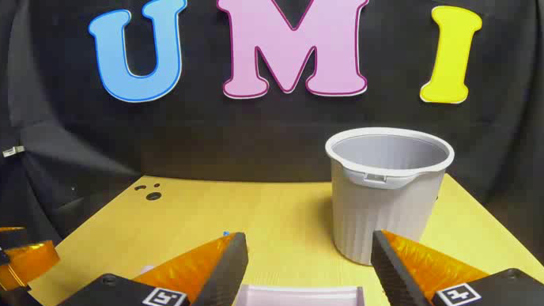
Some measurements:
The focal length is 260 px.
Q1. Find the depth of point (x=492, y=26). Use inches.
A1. 17.3

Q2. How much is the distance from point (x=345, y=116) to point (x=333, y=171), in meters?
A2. 0.283

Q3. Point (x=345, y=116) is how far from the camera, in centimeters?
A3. 64.1

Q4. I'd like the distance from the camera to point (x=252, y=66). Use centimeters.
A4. 59.7

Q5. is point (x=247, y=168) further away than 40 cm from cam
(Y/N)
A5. Y.

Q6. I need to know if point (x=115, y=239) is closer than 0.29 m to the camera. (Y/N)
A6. N.

